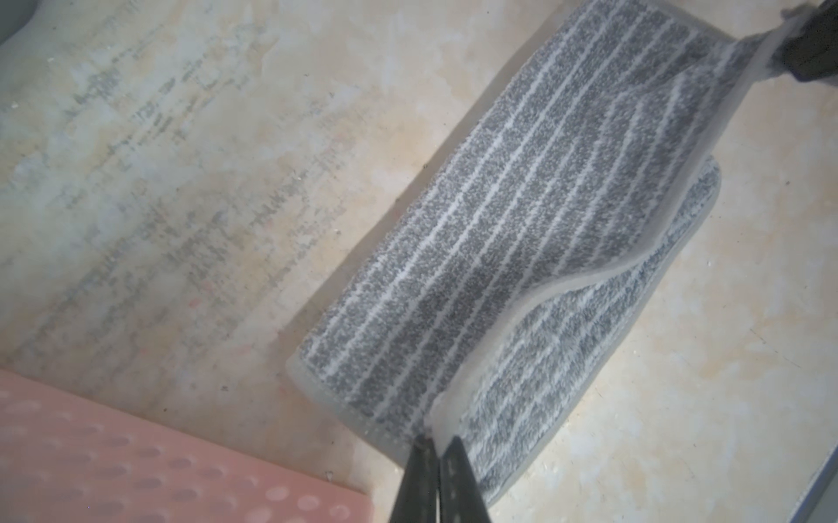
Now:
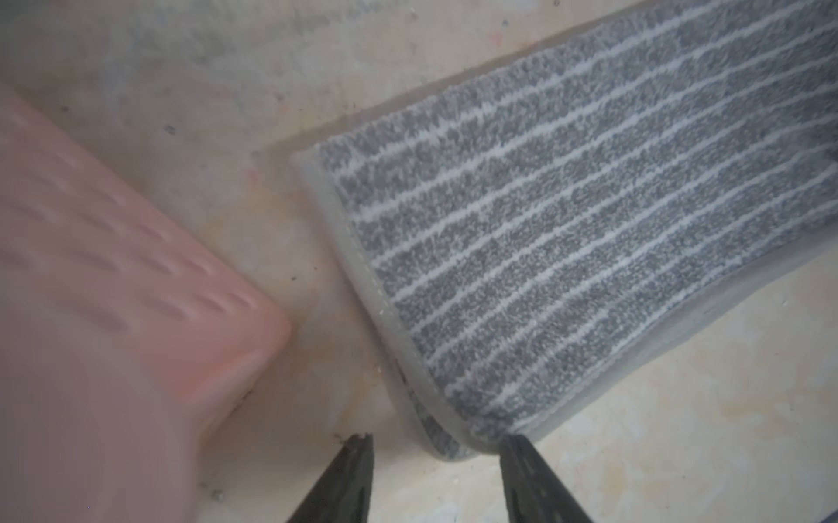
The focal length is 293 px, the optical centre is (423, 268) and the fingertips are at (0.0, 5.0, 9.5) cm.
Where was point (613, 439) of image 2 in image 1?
[617, 443]
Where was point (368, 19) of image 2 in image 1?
[312, 252]
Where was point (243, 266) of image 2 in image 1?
[296, 455]
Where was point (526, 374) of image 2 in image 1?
[516, 433]
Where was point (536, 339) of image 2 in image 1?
[516, 405]
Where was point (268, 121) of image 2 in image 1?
[278, 350]
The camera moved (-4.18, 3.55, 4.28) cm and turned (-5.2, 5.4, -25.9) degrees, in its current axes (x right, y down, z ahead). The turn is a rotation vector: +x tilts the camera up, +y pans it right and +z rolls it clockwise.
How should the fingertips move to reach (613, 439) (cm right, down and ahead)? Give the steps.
Same point in image 1: (617, 443)
Lens distortion: small
Without the rotation = (617, 443) rotated by (5.2, -5.4, 25.9) degrees = (492, 457)
Shift in x = 492 - 613 = -121 px
Pixels from centre = 492 - 423 = 69 px
Depth = (focal length × move right - pixels from centre × move ahead) / shift = (293 × (-4.18) - 69 × 4.28) / (-121) = (-1224.74 - 295.32) / (-121) = -1520.06 / (-121) = 12.6 cm
Right of the camera ≈ 8.2 cm
Down from the camera ≈ 6.9 cm
Offset = (right, down, depth) - fingertips = (8.2, 6.9, 12.6) - (0.0, 5.0, 9.5) = (8.2, 1.9, 3.1) cm
Between the fingers? no
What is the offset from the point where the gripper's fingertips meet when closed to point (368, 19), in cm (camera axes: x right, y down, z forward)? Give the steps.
Same point in image 1: (312, 252)
Lens distortion: small, but non-square pixels can throw off triangulation
Depth ≈ 10.8 cm
Right of the camera ≈ -2.0 cm
Down from the camera ≈ -8.6 cm
Offset = (right, down, depth) - fingertips = (-2.0, -8.6, 10.8) - (0.0, 5.0, 9.5) = (-2.0, -13.6, 1.3) cm
Between the fingers? no
